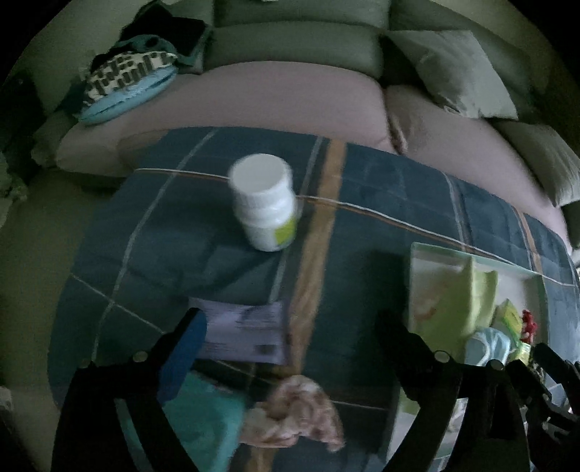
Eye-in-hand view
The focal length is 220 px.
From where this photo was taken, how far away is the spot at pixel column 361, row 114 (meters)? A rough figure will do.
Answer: 0.43 m
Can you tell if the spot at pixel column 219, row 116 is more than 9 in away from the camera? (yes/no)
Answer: Yes
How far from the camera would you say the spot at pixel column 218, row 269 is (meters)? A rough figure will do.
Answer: 0.24 m
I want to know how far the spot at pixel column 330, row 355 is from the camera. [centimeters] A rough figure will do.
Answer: 19 cm
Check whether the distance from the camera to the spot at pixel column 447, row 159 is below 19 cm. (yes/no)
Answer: No
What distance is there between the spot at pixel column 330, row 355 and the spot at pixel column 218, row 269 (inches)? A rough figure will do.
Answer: 6 in
